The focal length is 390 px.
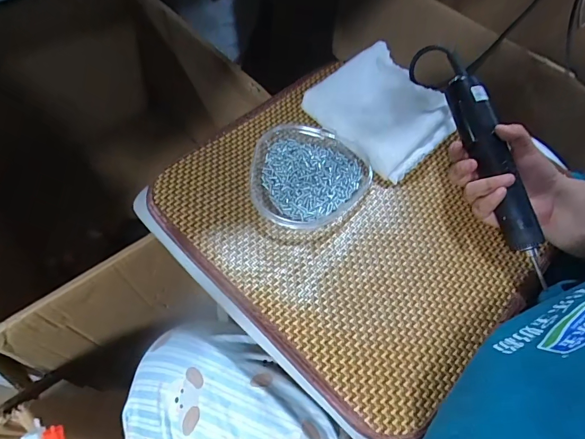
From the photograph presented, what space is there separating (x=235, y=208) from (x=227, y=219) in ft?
0.055

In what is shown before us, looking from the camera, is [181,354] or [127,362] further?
[127,362]

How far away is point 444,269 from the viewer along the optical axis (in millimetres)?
402

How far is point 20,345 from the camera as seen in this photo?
0.474 m

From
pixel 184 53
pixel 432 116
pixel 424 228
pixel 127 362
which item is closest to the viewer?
pixel 424 228

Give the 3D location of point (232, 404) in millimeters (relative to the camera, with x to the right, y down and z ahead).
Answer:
(-54, 168, 349)

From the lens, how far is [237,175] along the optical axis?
0.449 meters

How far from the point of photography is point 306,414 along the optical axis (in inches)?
14.12

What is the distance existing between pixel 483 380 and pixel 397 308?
11.2cm

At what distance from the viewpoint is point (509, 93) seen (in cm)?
60.7

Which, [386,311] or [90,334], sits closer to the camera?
[386,311]

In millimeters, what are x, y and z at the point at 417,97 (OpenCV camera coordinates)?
(159, -155, 490)

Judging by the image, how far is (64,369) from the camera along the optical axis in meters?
0.582

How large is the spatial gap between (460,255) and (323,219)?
152 millimetres

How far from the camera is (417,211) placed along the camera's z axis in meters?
0.440

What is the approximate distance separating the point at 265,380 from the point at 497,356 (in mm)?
206

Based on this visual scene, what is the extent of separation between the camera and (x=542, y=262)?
42.1 centimetres

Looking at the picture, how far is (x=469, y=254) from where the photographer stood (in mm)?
412

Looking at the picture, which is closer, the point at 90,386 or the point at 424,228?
the point at 424,228

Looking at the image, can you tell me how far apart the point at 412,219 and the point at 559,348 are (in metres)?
0.198

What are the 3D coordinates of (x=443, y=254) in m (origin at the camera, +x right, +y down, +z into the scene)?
(0.162, 0.037, 0.410)

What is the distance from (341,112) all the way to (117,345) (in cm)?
50.8

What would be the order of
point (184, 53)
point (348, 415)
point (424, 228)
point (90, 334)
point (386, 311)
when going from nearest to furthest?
point (348, 415) < point (386, 311) < point (424, 228) < point (90, 334) < point (184, 53)
